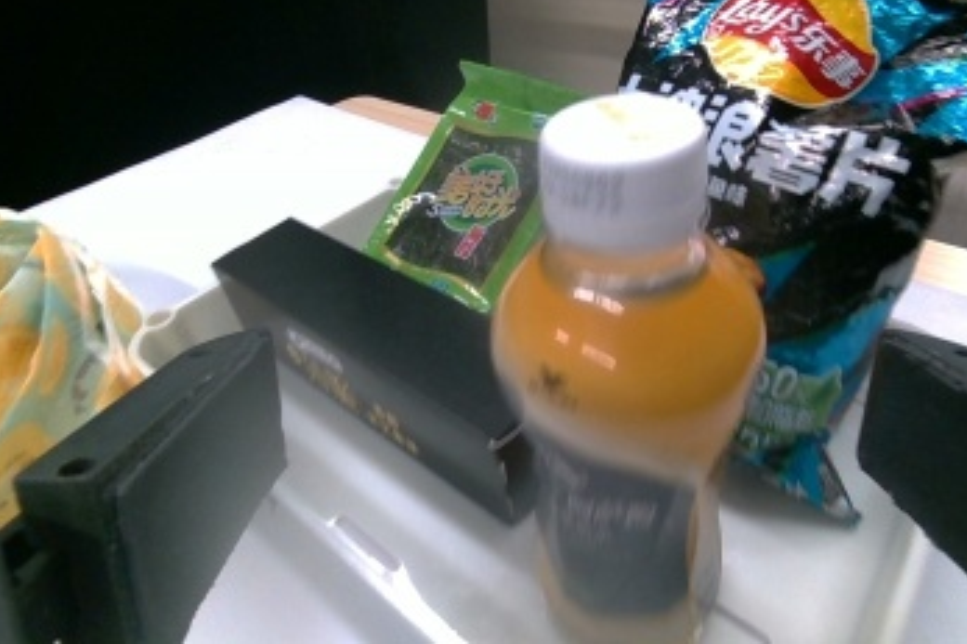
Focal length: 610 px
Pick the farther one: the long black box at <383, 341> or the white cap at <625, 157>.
The more distant is the long black box.
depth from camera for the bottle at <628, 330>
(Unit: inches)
Roughly 4.7 inches.
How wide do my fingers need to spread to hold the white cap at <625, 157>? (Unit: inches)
Probably around 1.2 inches.
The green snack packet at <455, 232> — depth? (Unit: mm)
340 millimetres or so.
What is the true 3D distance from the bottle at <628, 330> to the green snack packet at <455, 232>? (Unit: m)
About 0.233 metres apart.
